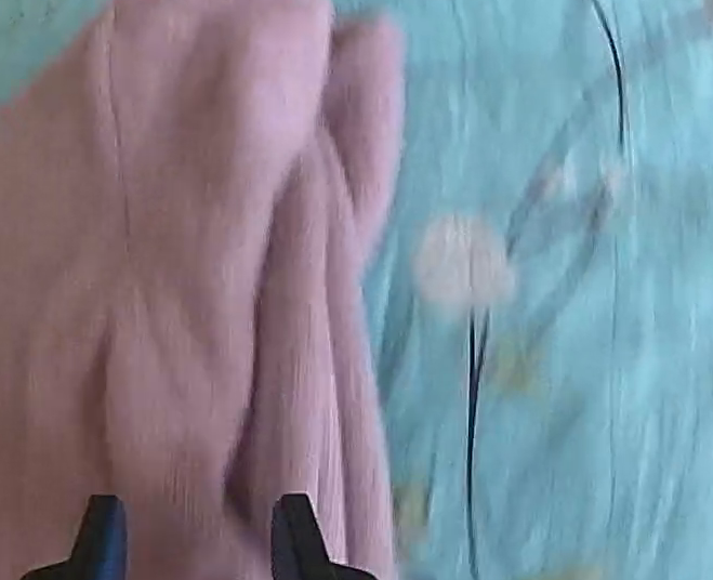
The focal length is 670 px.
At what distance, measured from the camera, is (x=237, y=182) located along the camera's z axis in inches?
6.36

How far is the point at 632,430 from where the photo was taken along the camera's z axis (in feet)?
0.50

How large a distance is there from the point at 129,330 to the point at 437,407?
0.276 ft

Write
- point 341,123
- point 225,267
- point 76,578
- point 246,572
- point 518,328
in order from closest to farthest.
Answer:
point 76,578 → point 246,572 → point 225,267 → point 518,328 → point 341,123

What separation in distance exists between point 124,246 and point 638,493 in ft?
0.49

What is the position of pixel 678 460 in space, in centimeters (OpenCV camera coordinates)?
(8.1, 3.9, 14.5)

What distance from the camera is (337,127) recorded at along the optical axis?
20.0cm

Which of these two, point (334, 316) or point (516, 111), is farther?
point (516, 111)

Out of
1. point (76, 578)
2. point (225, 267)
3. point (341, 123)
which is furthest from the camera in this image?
point (341, 123)

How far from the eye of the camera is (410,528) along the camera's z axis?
0.550 feet

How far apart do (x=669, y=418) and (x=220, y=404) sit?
0.11 meters

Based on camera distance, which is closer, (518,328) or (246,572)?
(246,572)

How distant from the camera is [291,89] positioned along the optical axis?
0.567 feet

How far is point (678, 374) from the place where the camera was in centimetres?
15.3

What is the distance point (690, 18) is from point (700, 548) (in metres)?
0.14

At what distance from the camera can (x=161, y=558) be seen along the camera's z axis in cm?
13.1

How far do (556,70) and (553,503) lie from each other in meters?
0.12

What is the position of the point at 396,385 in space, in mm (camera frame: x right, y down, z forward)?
(12, 26, 185)

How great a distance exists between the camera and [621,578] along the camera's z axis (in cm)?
14.0

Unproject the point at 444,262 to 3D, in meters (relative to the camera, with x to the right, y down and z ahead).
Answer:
(0.026, -0.008, 0.192)

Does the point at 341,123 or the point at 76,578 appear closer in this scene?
the point at 76,578

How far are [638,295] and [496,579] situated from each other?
0.263 ft

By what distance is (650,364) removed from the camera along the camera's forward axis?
157 millimetres
